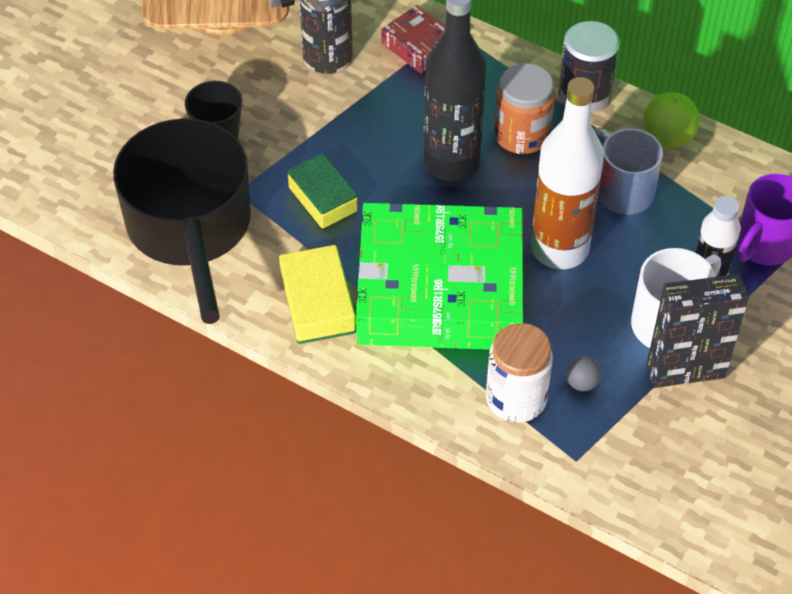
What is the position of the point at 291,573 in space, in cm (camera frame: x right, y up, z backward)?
(-18.2, -47.9, -293.2)

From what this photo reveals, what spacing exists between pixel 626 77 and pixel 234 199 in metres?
0.836

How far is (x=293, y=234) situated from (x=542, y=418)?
41.7cm

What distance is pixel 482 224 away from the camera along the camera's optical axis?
7.004 ft

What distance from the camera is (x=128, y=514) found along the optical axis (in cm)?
299.9

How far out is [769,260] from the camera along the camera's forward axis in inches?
85.17

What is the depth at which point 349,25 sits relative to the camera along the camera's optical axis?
2.314 metres

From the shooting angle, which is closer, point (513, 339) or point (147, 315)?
point (513, 339)

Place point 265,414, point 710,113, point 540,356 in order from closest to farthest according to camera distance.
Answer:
point 540,356 → point 710,113 → point 265,414

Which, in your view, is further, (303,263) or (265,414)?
(265,414)

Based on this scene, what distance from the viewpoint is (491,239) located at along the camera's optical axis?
2.121 meters

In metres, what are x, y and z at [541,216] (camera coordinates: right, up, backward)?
(0.181, 0.100, -2.108)

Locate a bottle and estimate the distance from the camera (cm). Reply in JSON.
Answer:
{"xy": [454, 98], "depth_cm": 212.1}

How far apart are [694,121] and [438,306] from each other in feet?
1.510

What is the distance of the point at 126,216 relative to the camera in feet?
7.035

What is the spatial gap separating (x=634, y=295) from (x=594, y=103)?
308 millimetres

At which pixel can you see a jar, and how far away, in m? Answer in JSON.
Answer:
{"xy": [524, 108], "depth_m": 2.208}

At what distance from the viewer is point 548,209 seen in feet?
6.836

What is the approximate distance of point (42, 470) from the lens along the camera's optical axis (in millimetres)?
3051
